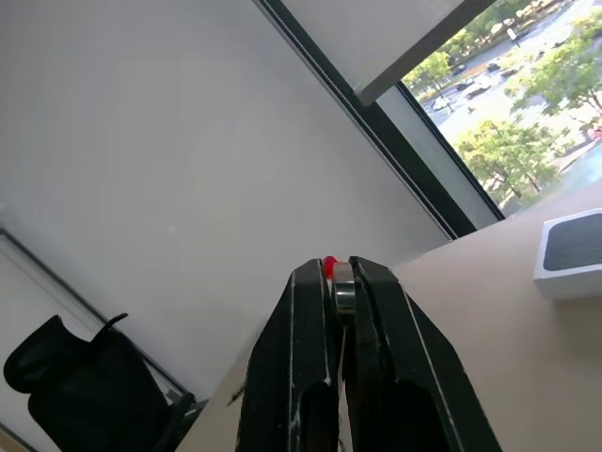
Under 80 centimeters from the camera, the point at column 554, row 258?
Yep
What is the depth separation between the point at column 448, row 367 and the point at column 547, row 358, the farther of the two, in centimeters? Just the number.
24.2
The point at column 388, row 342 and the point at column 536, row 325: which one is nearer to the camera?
point at column 388, row 342
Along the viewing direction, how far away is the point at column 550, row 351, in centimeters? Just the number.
30.6
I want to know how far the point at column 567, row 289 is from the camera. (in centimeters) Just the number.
33.1
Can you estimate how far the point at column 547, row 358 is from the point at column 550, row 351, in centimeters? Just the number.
0.7
